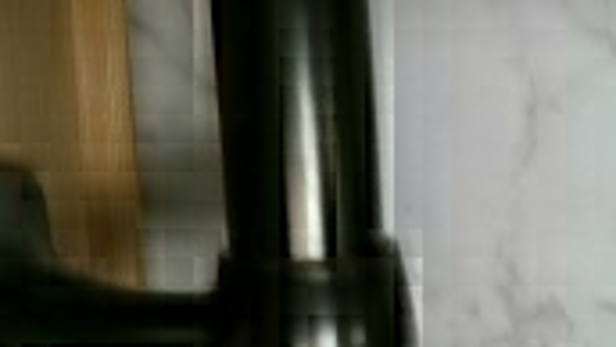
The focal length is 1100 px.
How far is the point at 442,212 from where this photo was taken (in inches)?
9.21

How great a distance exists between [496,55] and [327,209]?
96 mm

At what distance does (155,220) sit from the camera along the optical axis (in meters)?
0.239

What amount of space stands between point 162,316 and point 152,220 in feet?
0.296

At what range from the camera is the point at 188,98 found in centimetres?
23.6

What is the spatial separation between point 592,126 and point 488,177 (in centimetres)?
2.3

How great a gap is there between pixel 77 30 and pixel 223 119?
7.0 centimetres

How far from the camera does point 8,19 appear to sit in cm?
17.3

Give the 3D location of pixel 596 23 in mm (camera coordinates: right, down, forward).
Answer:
(58, -30, 225)

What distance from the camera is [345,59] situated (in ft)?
0.468

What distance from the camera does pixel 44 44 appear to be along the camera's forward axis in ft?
0.621

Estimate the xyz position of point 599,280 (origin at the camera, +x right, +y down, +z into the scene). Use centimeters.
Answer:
(5.9, 2.2, 23.3)

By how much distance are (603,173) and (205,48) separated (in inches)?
3.39

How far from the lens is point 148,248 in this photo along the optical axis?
240 millimetres

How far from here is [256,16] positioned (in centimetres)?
14.0

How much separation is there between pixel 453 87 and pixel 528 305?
0.157ft

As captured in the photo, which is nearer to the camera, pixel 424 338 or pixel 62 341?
pixel 62 341

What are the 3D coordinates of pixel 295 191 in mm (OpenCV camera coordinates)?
(-2, 2, 143)

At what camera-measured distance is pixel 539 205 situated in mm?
232
